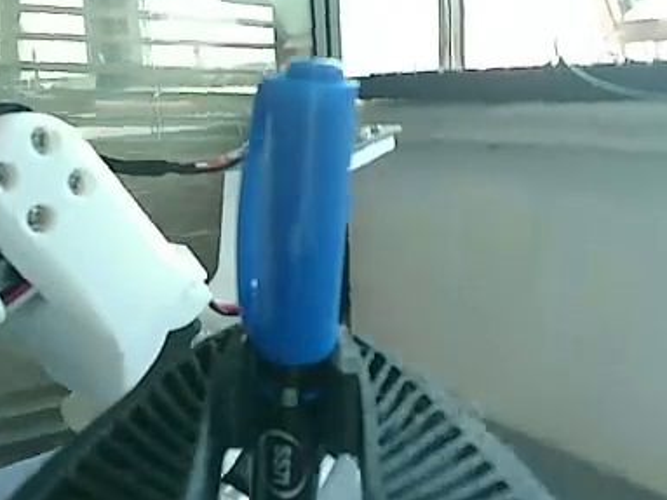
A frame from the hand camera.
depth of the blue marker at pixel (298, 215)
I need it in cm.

approximately 11.1cm

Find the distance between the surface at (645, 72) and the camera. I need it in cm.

approximately 48.4cm

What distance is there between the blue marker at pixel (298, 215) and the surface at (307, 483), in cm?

approximately 4.4cm

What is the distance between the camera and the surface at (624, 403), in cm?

approximately 57.3cm

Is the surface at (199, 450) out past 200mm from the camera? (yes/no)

no

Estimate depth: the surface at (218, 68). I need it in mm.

approximately 714mm

